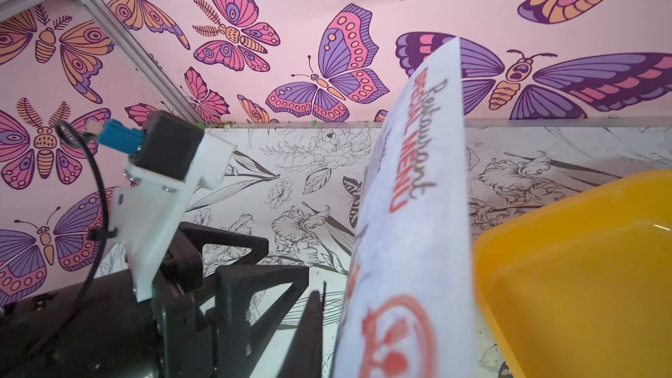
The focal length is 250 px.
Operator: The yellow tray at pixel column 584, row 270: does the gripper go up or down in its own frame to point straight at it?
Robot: down
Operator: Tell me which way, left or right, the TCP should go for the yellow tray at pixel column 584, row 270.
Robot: right
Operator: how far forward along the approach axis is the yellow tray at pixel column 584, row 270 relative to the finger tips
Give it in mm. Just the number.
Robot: 131
